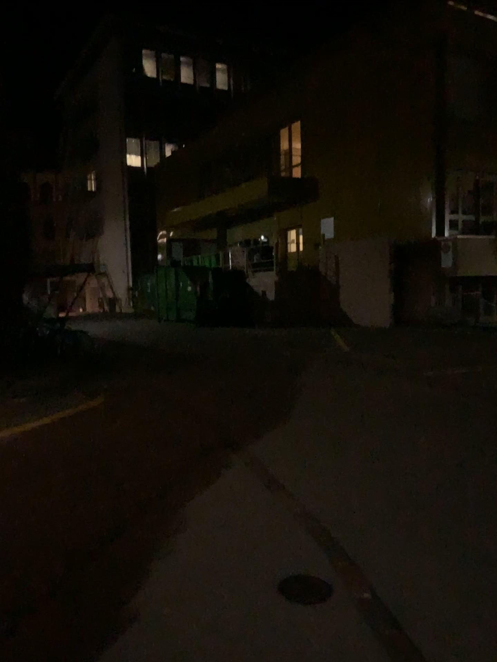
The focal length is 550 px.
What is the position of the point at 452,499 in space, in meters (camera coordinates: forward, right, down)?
(3.82, 1.42, 1.21)

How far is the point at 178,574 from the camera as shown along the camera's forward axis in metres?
2.82

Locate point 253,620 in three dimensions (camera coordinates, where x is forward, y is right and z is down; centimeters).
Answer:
(246, 3, 132)

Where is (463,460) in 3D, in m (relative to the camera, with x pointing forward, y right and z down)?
(4.59, 1.79, 1.14)

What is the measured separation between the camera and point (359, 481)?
417cm

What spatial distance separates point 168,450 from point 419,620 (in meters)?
2.91

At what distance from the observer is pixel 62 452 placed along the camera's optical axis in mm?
4910

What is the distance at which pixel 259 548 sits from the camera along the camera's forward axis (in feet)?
10.2

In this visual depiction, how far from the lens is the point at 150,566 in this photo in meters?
2.90

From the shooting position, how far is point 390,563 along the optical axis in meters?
2.94

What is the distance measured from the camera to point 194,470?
14.5 ft

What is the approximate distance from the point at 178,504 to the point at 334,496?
1081 millimetres

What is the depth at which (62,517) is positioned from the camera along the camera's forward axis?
3.50 metres

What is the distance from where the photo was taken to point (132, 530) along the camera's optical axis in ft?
10.9
